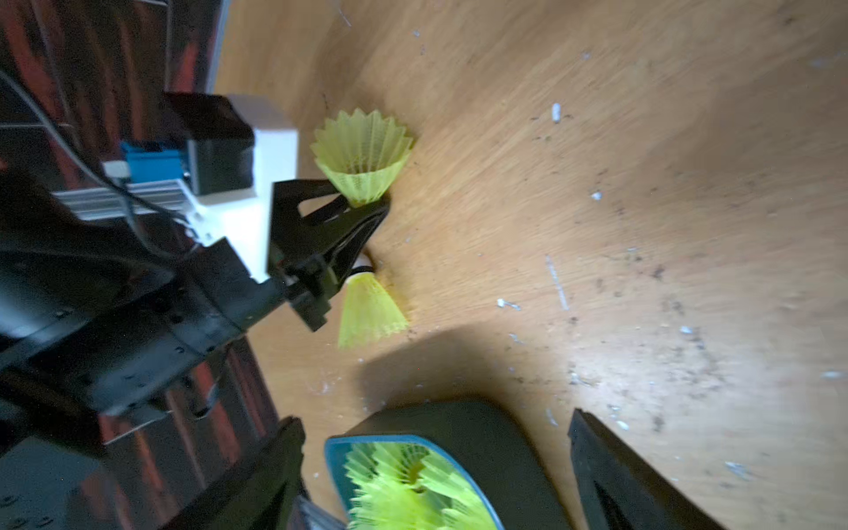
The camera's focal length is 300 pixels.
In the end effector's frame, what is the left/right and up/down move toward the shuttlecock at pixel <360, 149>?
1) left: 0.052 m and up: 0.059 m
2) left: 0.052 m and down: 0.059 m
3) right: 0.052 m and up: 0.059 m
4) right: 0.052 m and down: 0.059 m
1) left: 0.052 m and up: 0.059 m
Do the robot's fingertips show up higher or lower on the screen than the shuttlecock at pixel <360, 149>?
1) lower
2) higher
1) lower
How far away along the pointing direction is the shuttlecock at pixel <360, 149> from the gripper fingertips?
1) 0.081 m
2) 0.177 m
2) 0.177 m
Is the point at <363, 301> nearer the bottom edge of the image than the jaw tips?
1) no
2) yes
1) no
